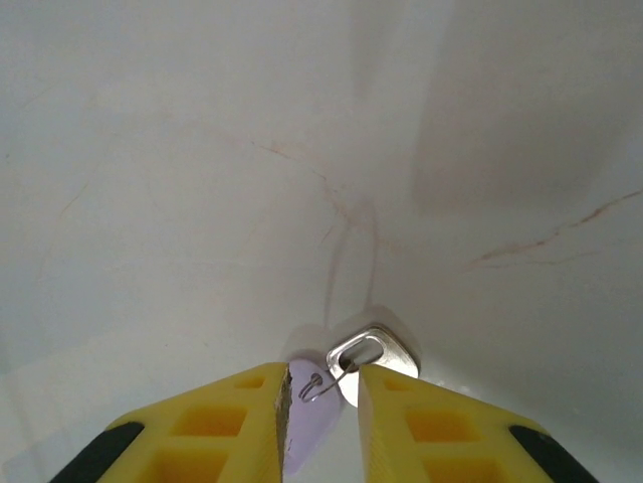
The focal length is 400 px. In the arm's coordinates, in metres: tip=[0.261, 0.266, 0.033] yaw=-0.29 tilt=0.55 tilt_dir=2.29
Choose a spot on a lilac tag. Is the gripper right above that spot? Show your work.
Lilac tag: at (313, 418)
Going straight down, the gripper lands at: (356, 350)
Error right in the picture ≈ -0.014 m
Error up in the picture ≈ -0.026 m
Picture right, in the arm's axes = (cos(yaw), sin(yaw)) = (cos(-0.29), sin(-0.29)) = (0.958, -0.286)
Picture up, in the arm's axes = (-sin(yaw), cos(yaw)) = (0.286, 0.958)
Move = error right · picture right + error up · picture up = -0.014 · (0.958, -0.286) + (-0.026) · (0.286, 0.958) = (-0.021, -0.021) m
Target = tip + move = (0.261, 0.266) + (-0.021, -0.021) = (0.240, 0.245) m
Length of the move = √((-0.021)² + (-0.021)²) = 0.030 m
Lined up (within 0.02 m)? 0.030 ≥ 0.02, so no
